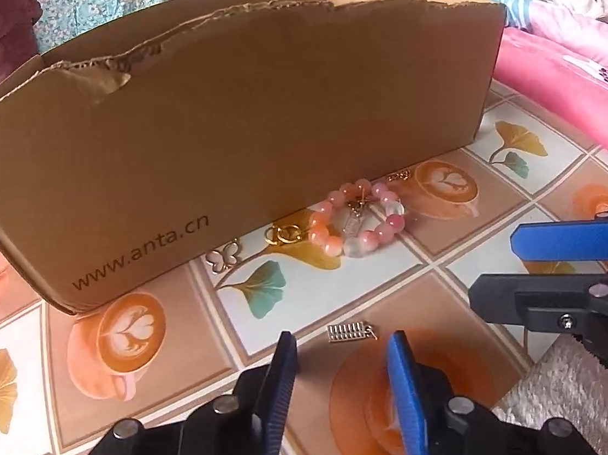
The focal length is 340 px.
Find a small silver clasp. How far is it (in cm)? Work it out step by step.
Position in the image: (350, 332)
Opposite edges: (327, 334), (374, 329)
Size in the image = √((374 - 327)² + (334 - 329)²) = 47 px
Real size ≈ 2.0 cm
Depth = focal length · real size / size in the image = 340 · 2.0 / 47 = 14.5 cm
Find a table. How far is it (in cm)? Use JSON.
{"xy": [545, 190], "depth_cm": 20.4}
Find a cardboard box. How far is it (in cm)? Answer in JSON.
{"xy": [239, 125], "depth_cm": 12.7}
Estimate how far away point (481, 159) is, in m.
0.224
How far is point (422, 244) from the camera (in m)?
0.171
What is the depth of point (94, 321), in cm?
13.9
